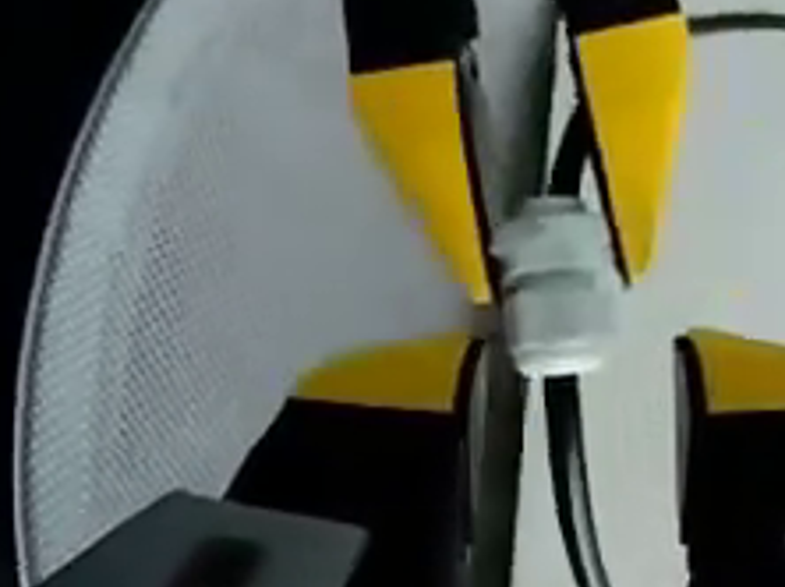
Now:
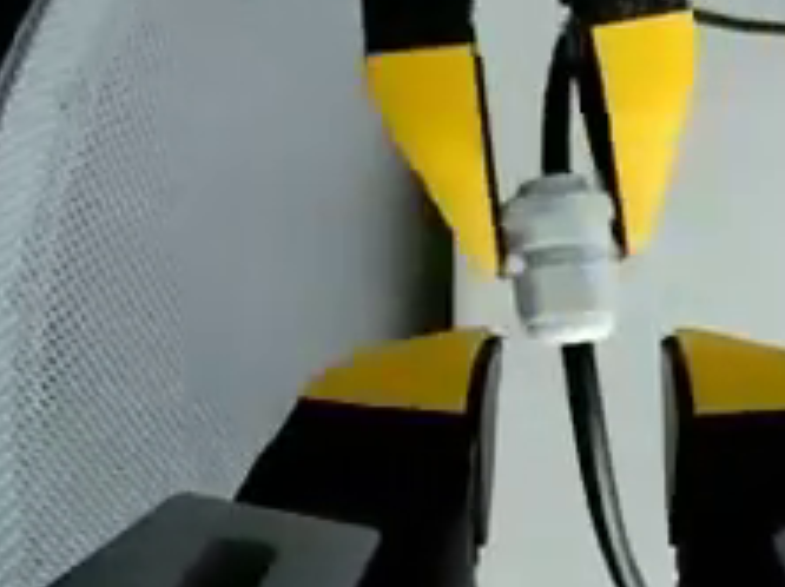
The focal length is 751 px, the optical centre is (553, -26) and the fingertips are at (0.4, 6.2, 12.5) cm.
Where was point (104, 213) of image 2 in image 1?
[192, 228]
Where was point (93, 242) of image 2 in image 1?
[181, 257]
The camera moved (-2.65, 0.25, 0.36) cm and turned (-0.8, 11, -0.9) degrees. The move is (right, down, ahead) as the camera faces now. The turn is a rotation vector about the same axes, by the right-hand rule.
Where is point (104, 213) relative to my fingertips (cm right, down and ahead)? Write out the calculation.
In image 1: (192, 228)
Lens distortion: too large to triangulate
Estimated depth: about 21.3 cm
Right of the camera: about -15.3 cm
Down from the camera: about 8.1 cm
From the fingertips = (right, down, depth) - fingertips = (-15.3, 8.1, 21.3) - (0.4, 6.2, 12.5) = (-15.7, 1.9, 8.8) cm
If I closed now, would that point be between the fingertips? no
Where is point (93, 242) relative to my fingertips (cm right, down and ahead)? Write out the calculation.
In image 1: (181, 257)
Lens distortion: too large to triangulate
Estimated depth: about 20.5 cm
Right of the camera: about -15.3 cm
Down from the camera: about 8.9 cm
From the fingertips = (right, down, depth) - fingertips = (-15.3, 8.9, 20.5) - (0.4, 6.2, 12.5) = (-15.7, 2.7, 8.0) cm
If I closed now, would that point be between the fingertips? no
